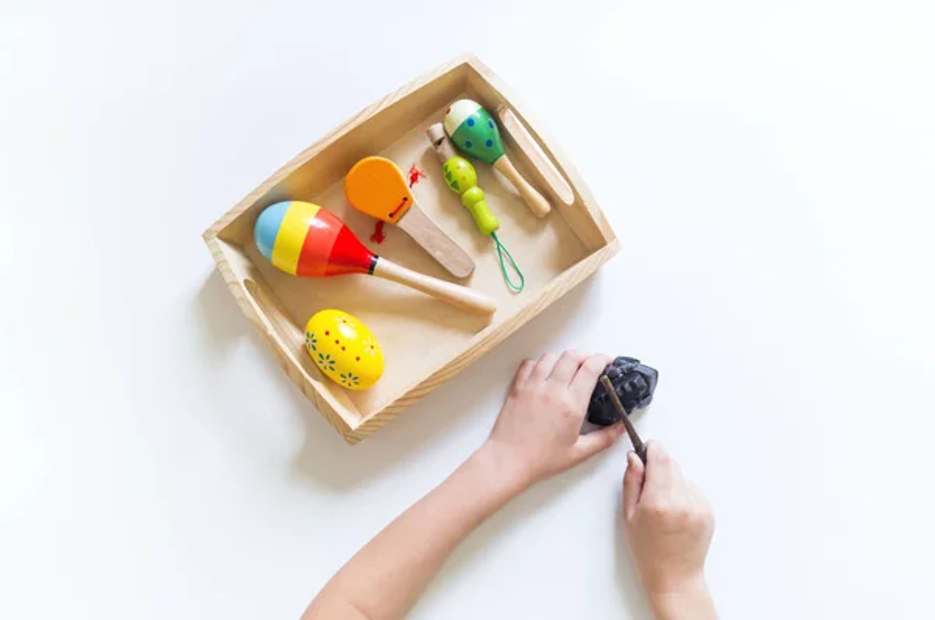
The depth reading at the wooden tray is 0.92 meters.
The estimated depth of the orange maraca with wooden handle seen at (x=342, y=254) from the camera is 0.89 meters.
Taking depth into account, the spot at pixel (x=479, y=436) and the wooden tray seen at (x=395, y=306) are 0.13 meters apart.
